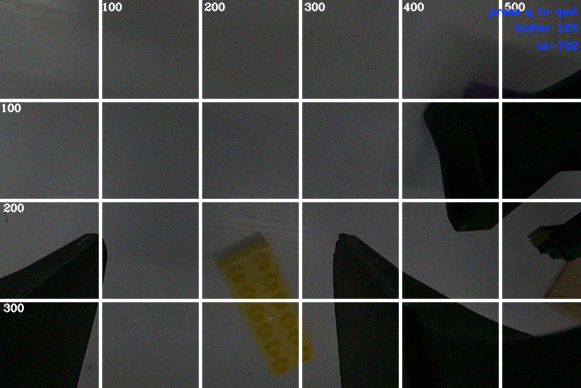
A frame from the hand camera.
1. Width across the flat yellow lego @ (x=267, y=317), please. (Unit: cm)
3.2
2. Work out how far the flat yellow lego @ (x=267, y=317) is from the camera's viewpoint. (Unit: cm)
28.0
